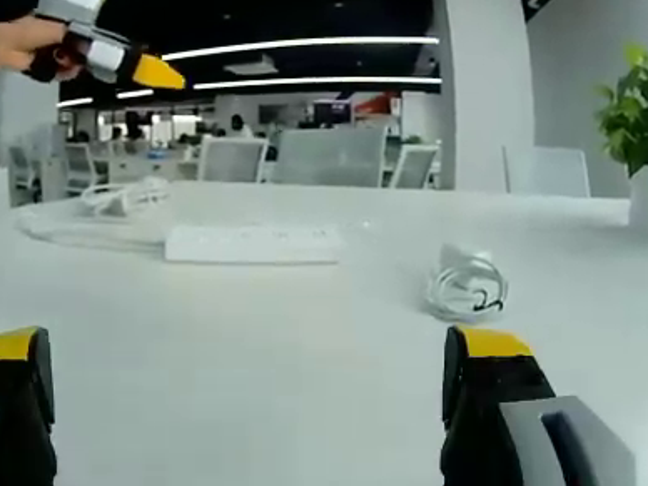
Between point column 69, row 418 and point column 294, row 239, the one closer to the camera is point column 69, row 418.
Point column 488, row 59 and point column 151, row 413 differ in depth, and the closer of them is point column 151, row 413.
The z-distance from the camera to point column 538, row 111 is 302.5 cm.
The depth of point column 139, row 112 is 403.9 cm.
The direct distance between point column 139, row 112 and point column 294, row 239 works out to 471.0 cm.
